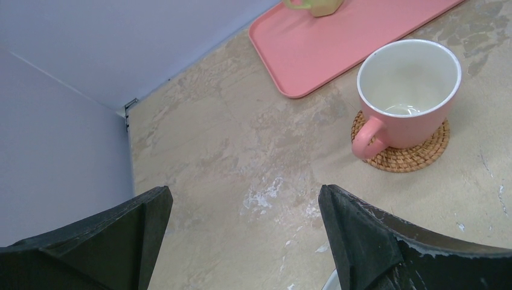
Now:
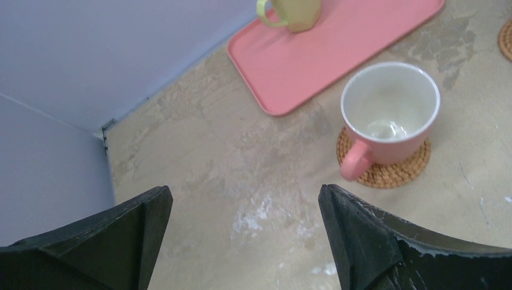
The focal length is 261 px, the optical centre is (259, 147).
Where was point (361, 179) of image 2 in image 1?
[375, 162]
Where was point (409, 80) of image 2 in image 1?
[430, 58]
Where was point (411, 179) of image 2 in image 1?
[426, 164]
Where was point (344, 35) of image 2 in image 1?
[367, 20]
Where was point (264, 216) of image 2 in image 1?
[274, 195]
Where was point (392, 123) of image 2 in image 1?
[410, 107]
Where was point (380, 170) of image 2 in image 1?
[395, 154]
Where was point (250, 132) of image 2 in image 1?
[266, 113]
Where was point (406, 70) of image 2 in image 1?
[428, 47]
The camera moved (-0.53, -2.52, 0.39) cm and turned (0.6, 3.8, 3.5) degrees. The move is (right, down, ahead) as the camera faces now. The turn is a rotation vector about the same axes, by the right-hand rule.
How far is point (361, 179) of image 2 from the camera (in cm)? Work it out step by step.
In image 1: (375, 162)
Lens distortion: small
With the camera's turn undone = (375, 162) rotated by (-0.6, -3.8, -3.5) degrees = (356, 158)
Shift in y = 158 − 179 = -21 px
Pixels from centre = 158 − 147 = 11 px
Depth = (focal length × move down − pixels from centre × move ahead) / shift = (261 × (-2.52) − 11 × 0.39) / (-21) = (-657.72 − 4.29) / (-21) = -662.01 / (-21) = 31.5 cm
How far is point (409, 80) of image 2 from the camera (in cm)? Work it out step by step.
In image 1: (430, 58)
Lens distortion: small
With the camera's turn undone = (430, 58) rotated by (-0.6, -3.8, -3.5) degrees = (400, 55)
Shift in y = 55 − 80 = -25 px
Pixels from centre = 55 − 147 = -92 px
Depth = (focal length × move down − pixels from centre × move ahead) / shift = (261 × (-2.52) − (-92) × 0.39) / (-25) = (-657.72 − (-35.88)) / (-25) = -621.84 / (-25) = 24.9 cm
